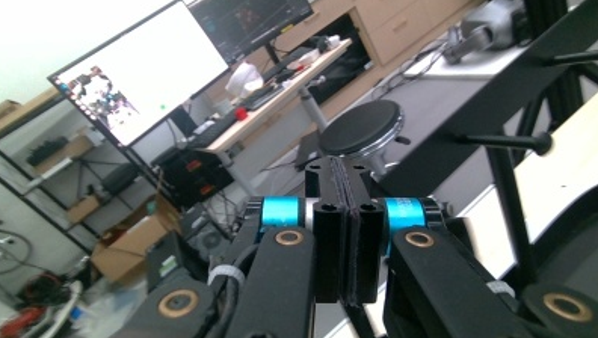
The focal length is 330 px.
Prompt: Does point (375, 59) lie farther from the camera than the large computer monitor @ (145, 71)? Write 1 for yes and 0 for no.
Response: 1

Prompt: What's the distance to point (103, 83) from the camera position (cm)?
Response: Around 128.3 centimeters

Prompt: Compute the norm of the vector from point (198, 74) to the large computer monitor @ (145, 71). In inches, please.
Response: Around 8.5 inches

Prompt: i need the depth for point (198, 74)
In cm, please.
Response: Around 146.6 centimeters

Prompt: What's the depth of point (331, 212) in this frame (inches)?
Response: Around 3.3 inches

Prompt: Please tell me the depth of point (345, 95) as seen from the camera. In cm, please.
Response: Around 260.5 centimeters

